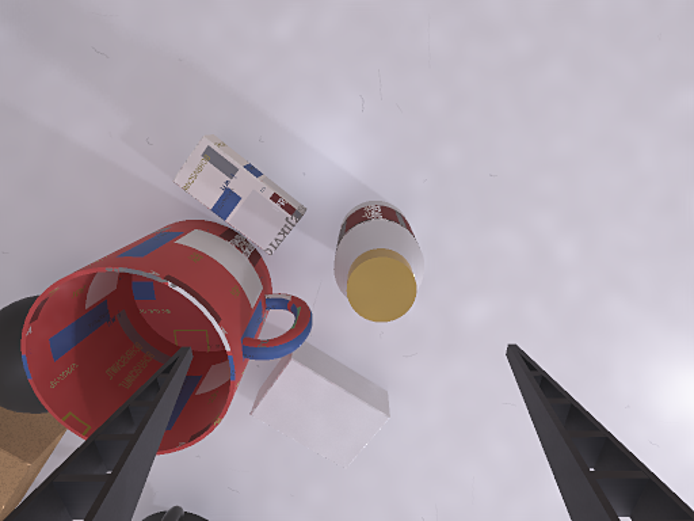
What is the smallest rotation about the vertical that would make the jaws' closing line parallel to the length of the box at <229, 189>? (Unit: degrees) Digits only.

40

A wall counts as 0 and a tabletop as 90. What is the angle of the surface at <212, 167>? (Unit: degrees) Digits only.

90

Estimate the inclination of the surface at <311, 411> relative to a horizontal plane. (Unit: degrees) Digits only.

0

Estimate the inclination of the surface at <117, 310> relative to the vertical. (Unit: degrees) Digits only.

1

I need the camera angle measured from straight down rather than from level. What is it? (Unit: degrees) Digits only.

18

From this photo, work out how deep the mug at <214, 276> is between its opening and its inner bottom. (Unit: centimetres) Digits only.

9

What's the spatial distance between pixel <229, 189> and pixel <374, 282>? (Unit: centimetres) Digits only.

11

